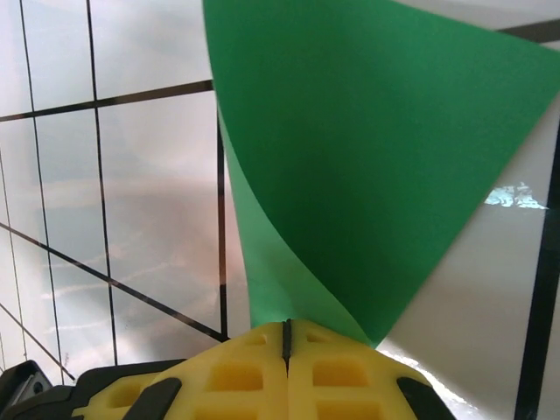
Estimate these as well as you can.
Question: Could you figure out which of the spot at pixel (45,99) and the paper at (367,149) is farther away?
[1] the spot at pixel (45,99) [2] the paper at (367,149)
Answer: [1]

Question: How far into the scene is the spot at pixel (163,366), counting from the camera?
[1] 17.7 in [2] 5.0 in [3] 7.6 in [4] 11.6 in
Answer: [2]

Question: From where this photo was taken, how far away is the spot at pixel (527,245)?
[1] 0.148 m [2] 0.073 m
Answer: [2]

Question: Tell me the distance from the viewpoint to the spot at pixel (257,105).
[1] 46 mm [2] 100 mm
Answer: [2]

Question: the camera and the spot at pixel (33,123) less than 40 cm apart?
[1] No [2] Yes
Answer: [2]

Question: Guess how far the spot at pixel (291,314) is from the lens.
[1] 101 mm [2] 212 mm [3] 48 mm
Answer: [1]

